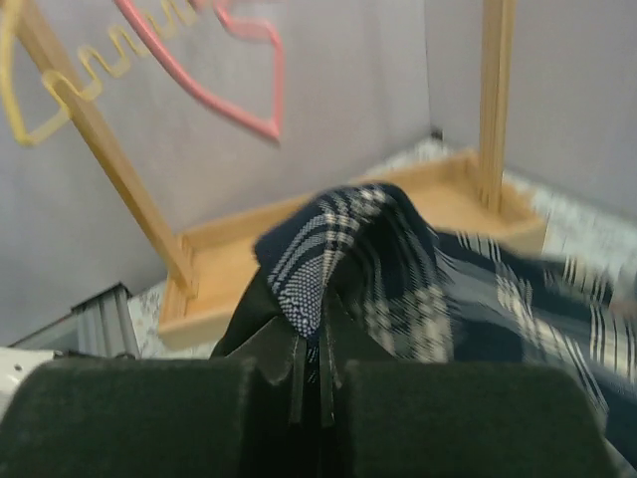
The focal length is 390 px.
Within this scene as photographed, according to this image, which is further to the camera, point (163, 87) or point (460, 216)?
point (460, 216)

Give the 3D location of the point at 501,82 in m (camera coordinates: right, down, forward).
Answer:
(0.238, -0.210, 0.506)

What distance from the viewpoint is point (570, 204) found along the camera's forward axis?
63.4 cm

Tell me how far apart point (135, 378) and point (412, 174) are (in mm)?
723

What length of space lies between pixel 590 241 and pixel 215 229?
0.611 m

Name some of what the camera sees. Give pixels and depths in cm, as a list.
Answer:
- skirt (327,264): 10.7 cm

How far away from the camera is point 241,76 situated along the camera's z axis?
649 mm

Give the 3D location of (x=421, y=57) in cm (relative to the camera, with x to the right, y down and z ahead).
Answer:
(21.2, -38.5, 80.4)

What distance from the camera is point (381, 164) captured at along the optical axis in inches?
34.91

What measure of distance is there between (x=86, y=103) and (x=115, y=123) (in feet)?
0.436

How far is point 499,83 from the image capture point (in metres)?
0.506

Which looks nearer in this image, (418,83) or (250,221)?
(250,221)

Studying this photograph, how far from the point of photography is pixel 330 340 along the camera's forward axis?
0.299ft

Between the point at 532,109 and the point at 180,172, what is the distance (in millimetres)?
620

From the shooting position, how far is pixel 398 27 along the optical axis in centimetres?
74.3

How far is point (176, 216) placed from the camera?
0.715 metres

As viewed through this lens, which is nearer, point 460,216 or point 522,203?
point 522,203

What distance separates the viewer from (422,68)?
32.21 inches
